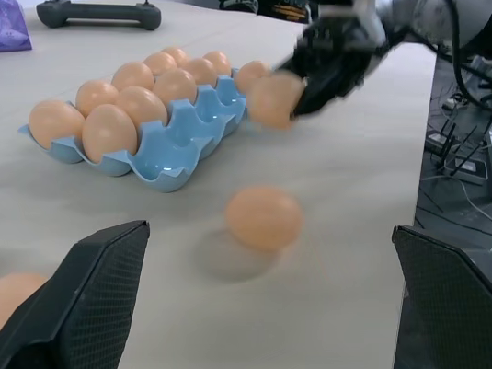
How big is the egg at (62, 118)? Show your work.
True span: about 3.8 cm
Opposite edges: (29, 130), (80, 113)
Apparent span = sqrt((80 - 29)^2 + (130 - 113)^2) = 54 px
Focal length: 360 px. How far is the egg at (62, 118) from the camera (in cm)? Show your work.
Depth = focal length * true span / apparent span = 360 * 3.8 / 54 = 25.3 cm
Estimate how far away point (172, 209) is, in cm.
25.7
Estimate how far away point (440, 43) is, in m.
0.322
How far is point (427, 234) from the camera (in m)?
0.084
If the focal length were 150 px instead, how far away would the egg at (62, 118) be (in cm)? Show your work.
Depth = focal length * true span / apparent span = 150 * 3.8 / 54 = 10.6 cm
